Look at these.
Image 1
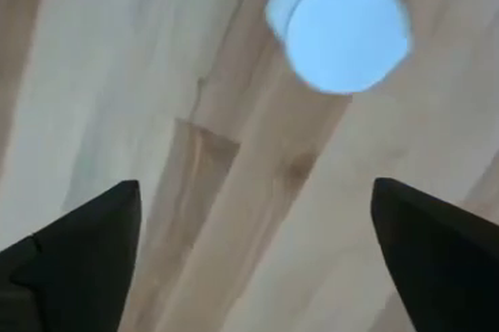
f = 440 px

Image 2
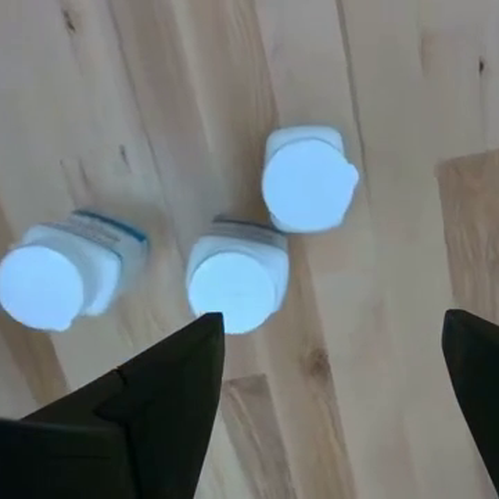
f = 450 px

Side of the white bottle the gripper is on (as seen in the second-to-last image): left
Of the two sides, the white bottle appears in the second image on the left.
